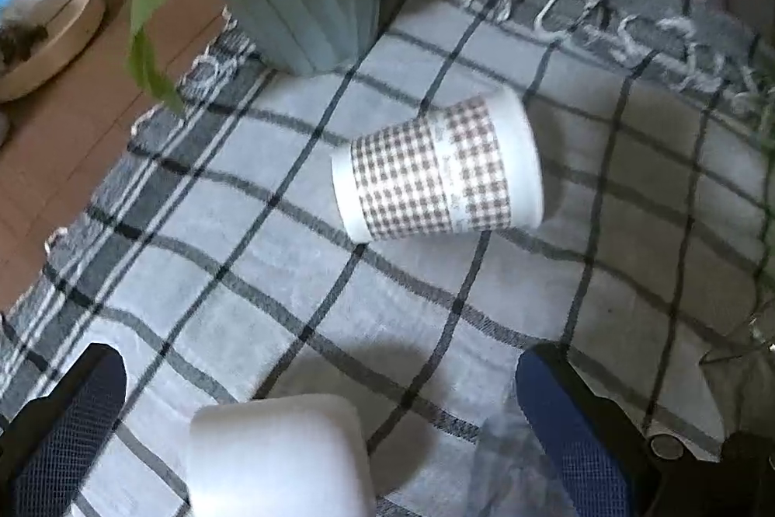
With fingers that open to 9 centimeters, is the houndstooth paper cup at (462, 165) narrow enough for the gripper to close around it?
yes
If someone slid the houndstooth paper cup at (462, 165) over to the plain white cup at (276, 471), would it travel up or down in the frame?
down
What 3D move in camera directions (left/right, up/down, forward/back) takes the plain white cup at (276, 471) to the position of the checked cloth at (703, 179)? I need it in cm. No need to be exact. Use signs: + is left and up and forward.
-26, 11, 8
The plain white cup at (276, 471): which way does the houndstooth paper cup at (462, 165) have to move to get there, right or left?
left
